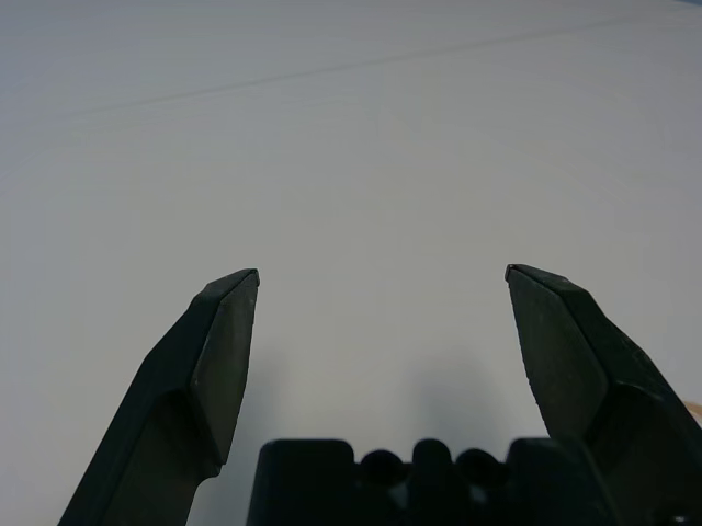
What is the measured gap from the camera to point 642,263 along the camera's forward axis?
255 millimetres

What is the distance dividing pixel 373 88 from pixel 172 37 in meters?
0.278

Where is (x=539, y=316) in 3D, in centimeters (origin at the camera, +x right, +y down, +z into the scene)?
(4.5, 1.2, 10.3)

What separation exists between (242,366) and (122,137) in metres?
0.304

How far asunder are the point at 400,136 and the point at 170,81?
24.2 centimetres

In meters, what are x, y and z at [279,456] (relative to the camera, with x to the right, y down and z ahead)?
(-0.010, 0.027, 0.061)

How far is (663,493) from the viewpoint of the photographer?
0.224 ft

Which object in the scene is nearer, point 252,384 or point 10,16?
point 252,384

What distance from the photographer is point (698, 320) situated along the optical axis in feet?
0.730

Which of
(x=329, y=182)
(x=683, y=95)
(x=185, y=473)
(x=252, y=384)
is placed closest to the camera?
(x=185, y=473)

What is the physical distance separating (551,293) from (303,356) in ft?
0.413

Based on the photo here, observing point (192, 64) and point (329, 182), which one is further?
point (192, 64)

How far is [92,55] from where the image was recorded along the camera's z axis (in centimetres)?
47.2

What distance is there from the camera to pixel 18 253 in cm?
23.5

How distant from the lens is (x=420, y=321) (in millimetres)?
216

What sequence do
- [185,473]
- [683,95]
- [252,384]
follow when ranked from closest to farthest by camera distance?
[185,473], [252,384], [683,95]

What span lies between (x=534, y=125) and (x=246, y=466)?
35.5cm

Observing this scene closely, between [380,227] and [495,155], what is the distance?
0.443ft

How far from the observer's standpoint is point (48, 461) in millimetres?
159

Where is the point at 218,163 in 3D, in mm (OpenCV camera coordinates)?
(-98, -75, 316)

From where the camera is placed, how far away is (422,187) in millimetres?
307

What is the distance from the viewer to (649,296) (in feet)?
0.771

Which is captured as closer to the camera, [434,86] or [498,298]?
[498,298]
